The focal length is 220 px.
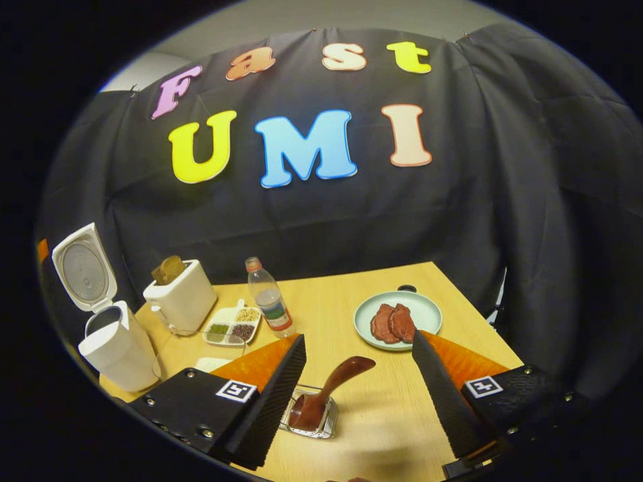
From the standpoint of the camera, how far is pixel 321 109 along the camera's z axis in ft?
2.226

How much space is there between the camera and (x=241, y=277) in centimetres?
87.5

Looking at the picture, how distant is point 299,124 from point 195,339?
0.876 m

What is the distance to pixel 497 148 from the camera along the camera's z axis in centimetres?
56.3

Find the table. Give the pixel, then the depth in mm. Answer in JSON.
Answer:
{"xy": [368, 280], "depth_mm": 660}

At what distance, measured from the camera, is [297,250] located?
2.733 feet

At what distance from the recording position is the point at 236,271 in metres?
0.868

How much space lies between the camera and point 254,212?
79.5 centimetres

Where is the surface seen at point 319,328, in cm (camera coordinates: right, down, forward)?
(-1.2, 24.1, 49.0)

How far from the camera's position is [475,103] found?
22.15 inches

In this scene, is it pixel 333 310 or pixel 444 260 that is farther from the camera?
pixel 444 260

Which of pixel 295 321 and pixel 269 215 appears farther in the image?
pixel 269 215

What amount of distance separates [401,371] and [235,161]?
2.937 ft

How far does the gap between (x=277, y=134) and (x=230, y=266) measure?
2.053 ft

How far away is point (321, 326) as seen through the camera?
0.495 metres

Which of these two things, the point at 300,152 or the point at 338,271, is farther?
the point at 338,271

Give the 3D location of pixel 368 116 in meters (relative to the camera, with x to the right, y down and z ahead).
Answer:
(0.154, -0.536, 0.678)

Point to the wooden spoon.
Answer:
[345,369]

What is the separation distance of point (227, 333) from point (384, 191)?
0.736m
